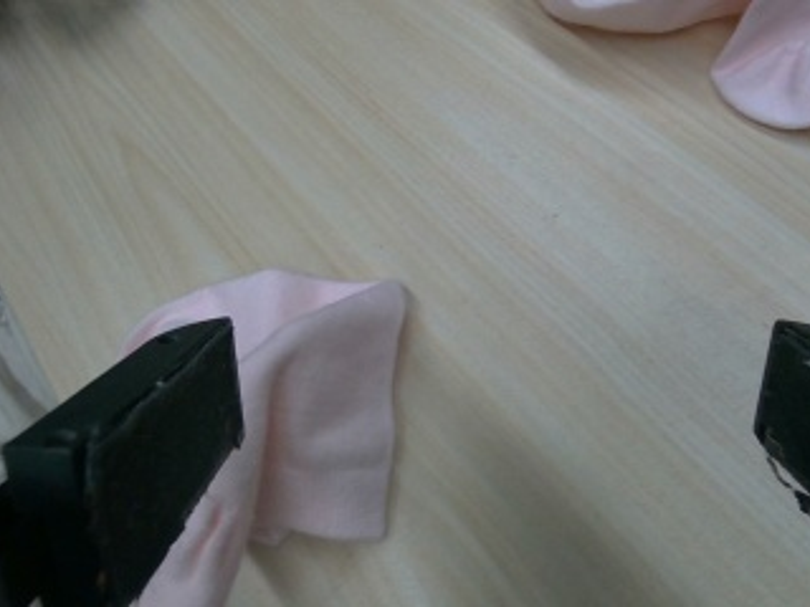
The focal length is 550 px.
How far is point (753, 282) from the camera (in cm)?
16.1
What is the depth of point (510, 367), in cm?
16.3
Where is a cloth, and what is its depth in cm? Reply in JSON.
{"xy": [302, 479], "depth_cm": 14.4}
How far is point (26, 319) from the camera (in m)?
0.195
